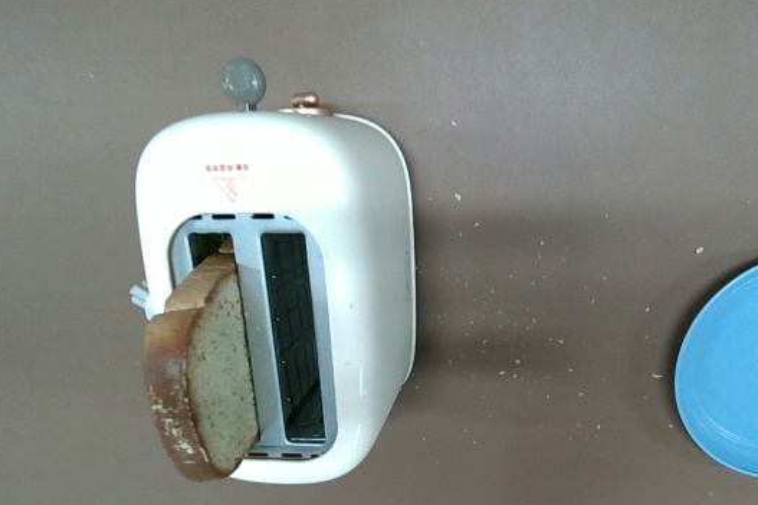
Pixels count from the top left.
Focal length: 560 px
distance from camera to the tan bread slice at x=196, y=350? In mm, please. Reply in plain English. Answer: The tan bread slice at x=196, y=350 has a depth from the camera of 261 millimetres.
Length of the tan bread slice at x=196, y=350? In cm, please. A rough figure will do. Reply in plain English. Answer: Lengthwise, the tan bread slice at x=196, y=350 comes in at around 10 centimetres.
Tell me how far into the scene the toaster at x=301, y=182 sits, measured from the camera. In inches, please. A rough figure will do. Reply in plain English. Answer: The estimated depth of the toaster at x=301, y=182 from the camera is 11 inches.
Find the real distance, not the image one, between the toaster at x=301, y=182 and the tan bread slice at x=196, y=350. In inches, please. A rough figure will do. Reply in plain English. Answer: The straight-line distance between the toaster at x=301, y=182 and the tan bread slice at x=196, y=350 is 4 inches.
